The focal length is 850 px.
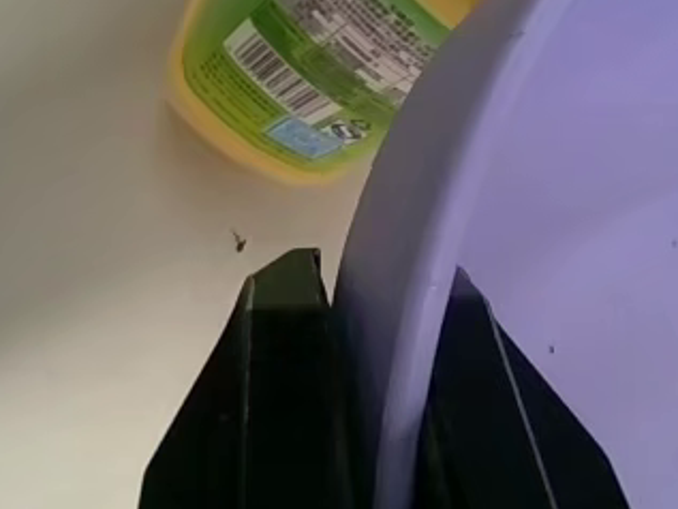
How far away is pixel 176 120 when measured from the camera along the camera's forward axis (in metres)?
0.248

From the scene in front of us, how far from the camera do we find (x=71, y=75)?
0.237 metres

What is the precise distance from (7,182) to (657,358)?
0.566 feet

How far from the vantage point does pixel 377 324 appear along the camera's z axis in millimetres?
70

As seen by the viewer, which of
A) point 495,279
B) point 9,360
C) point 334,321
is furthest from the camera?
point 9,360

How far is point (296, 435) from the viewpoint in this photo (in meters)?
0.063

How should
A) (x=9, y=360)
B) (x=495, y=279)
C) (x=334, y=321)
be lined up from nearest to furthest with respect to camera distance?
1. (x=334, y=321)
2. (x=495, y=279)
3. (x=9, y=360)

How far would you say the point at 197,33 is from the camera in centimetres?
20.2

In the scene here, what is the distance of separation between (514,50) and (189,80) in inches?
6.19

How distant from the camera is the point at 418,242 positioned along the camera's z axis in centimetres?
6.5

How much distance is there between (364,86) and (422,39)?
0.075 feet

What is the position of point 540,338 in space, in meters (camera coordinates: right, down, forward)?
(0.029, 0.012, 0.122)

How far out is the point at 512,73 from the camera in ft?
0.202

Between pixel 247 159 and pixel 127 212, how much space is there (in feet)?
0.150

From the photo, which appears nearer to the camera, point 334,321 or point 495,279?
point 334,321

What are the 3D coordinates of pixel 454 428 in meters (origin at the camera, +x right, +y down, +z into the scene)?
(0.009, 0.013, 0.064)

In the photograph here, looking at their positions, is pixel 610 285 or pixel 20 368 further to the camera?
pixel 20 368

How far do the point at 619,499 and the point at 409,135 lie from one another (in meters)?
0.034

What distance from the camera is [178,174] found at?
0.246 meters

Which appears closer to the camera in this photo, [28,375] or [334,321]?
[334,321]

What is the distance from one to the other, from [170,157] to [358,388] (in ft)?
0.611

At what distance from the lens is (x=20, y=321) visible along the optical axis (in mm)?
225

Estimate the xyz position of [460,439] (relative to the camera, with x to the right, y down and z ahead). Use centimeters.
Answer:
(0.9, 1.4, 6.4)
